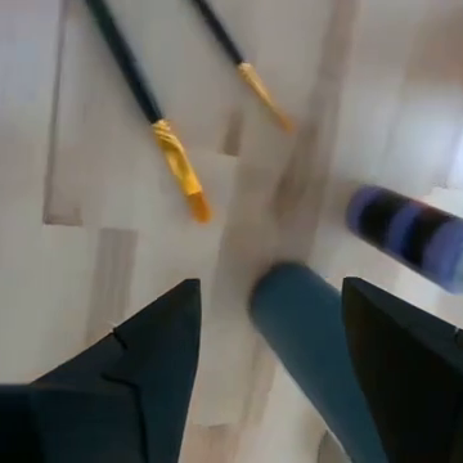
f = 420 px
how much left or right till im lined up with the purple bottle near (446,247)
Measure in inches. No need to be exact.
Right: 3 in.
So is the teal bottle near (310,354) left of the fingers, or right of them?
Right.
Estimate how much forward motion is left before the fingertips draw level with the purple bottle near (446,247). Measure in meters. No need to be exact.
Around 0.07 m.
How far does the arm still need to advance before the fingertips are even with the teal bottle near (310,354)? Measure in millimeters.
Around 61 mm.
